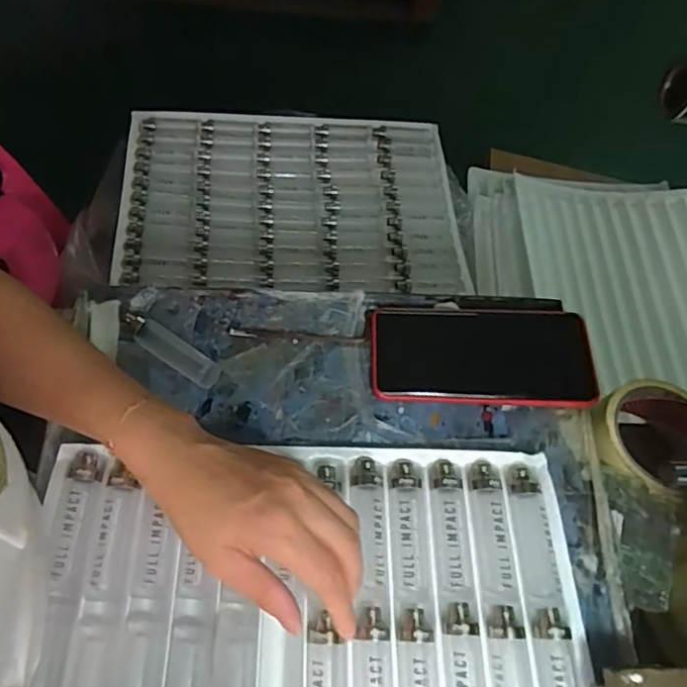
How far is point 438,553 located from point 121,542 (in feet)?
0.65

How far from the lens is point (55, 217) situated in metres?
0.97

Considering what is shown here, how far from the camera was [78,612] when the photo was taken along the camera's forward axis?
0.35 m

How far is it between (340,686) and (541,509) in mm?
168

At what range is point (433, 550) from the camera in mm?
378

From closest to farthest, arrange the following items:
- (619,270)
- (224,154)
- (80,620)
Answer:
(80,620)
(224,154)
(619,270)

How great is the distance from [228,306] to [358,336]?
10.8cm

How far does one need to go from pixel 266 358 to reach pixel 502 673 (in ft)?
0.83

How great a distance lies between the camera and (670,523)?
1.431 ft

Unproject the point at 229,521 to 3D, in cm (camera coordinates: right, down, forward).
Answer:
(-5.9, 9.1, 29.9)

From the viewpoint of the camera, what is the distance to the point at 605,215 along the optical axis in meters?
0.91

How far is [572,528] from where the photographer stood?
416 mm

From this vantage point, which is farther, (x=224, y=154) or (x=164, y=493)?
(x=224, y=154)

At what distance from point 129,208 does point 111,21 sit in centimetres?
135.3

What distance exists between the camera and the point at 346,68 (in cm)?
183.9

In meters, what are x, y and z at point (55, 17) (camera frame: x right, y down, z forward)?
(-0.903, -1.024, 1.719)

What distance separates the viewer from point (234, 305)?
1.532 feet

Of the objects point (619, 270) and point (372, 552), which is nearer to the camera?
point (372, 552)

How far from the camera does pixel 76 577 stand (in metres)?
0.35

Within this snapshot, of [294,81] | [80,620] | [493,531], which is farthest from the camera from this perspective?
[294,81]

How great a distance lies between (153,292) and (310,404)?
152 mm

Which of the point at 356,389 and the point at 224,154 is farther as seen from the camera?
the point at 224,154

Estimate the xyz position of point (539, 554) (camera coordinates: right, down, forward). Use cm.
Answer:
(12.4, 13.4, 39.0)
